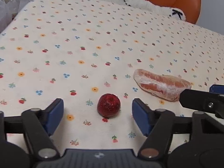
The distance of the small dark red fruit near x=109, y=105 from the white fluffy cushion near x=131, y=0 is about 59.7cm.
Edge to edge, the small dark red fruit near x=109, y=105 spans 2.4cm.
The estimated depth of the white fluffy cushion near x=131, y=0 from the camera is 67.6cm.
